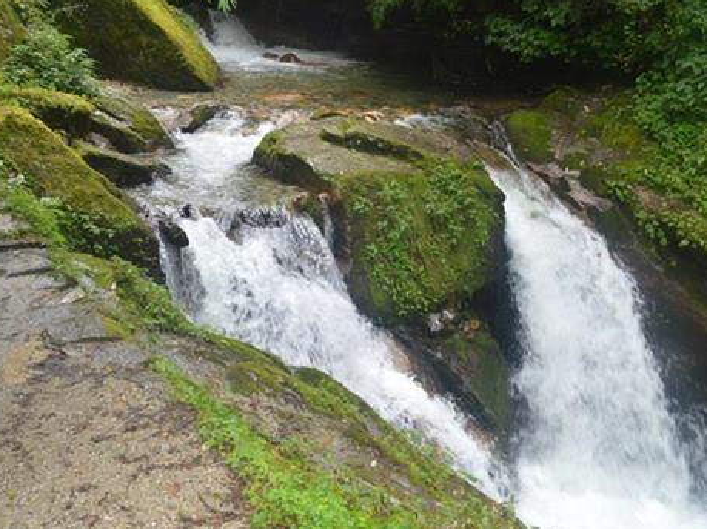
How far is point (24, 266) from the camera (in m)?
4.50
